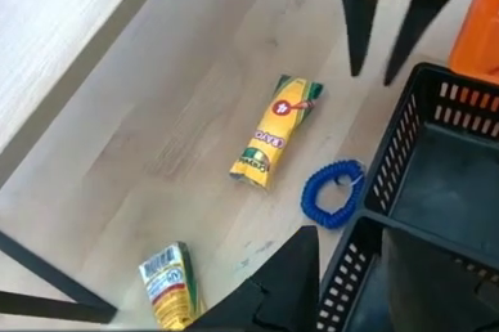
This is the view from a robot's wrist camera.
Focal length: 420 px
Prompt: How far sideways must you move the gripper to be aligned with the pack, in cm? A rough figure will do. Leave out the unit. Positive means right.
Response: -4

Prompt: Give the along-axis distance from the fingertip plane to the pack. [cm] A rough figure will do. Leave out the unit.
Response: 20

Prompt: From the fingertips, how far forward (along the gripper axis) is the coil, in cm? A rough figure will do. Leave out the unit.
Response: 18

